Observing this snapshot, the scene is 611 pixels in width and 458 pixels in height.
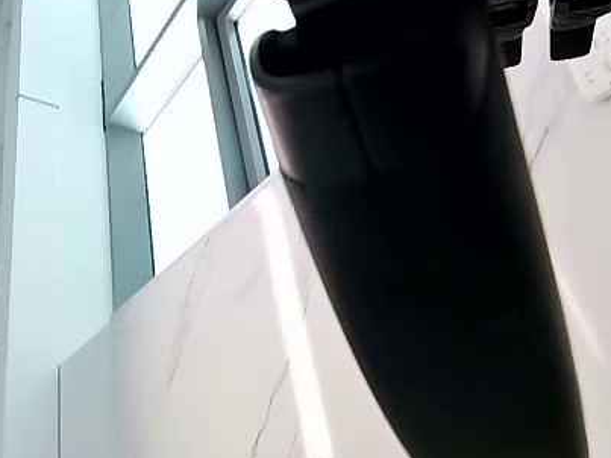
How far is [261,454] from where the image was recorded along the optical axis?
66.4cm

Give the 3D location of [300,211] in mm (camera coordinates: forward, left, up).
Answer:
(54, 0, 2)

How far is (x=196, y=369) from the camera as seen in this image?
0.805 m

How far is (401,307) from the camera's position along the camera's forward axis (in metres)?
0.053

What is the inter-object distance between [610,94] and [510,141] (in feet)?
1.559

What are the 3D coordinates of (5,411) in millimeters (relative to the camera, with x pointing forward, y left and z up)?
(1386, 808, -494)

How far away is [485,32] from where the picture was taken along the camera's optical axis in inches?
1.62

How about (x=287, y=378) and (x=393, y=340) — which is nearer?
(x=393, y=340)

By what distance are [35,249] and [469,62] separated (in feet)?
6.014

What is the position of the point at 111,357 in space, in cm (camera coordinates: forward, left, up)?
(106.4, 41.1, -27.3)

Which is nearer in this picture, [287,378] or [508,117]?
[508,117]

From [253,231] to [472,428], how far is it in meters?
0.684

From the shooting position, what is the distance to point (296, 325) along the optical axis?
63.8 centimetres

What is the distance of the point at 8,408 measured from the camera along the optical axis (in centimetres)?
139.3

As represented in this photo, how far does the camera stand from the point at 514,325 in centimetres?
5.0

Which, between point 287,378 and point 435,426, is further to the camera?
point 287,378

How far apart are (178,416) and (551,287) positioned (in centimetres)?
87.1

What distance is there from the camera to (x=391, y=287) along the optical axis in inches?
2.05

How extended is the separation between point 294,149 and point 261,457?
0.694 meters

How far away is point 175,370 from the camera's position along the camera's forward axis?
2.804ft

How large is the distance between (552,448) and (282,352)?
0.620 metres
